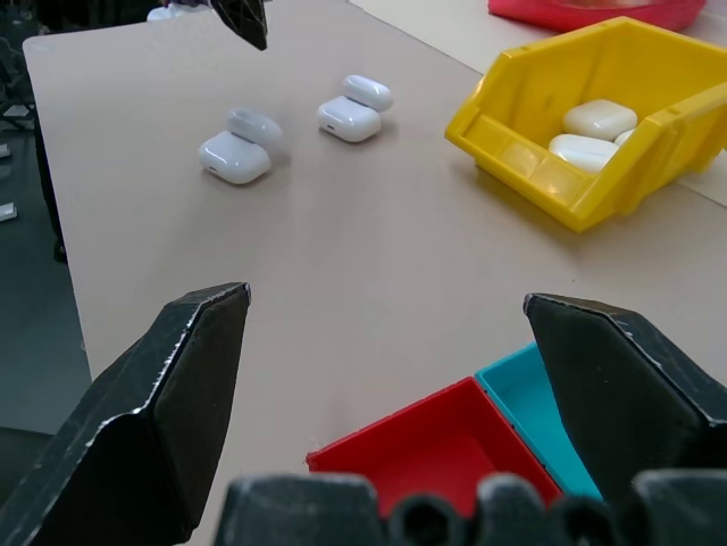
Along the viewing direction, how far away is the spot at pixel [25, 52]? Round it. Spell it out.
twenty inches

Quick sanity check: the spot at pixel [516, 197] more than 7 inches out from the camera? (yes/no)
yes

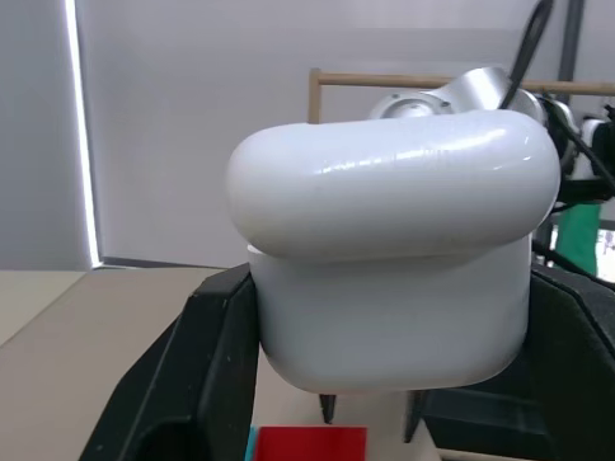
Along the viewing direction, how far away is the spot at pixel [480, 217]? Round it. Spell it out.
three inches

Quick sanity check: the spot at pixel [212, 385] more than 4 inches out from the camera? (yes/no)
no

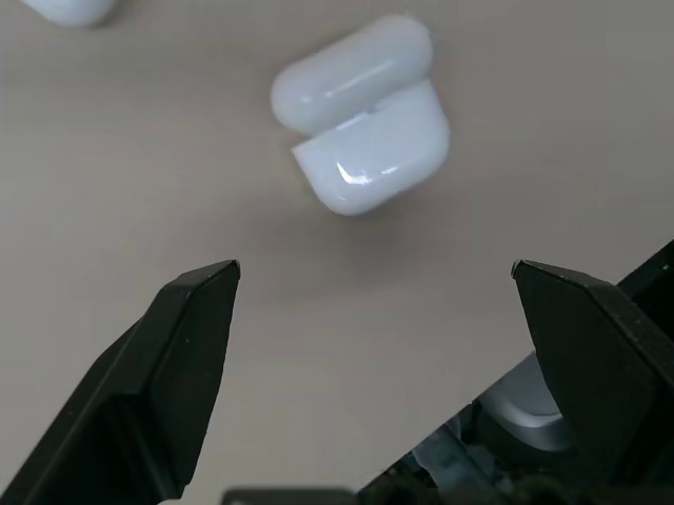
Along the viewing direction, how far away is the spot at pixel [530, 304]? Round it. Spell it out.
four inches

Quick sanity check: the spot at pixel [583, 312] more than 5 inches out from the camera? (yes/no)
no

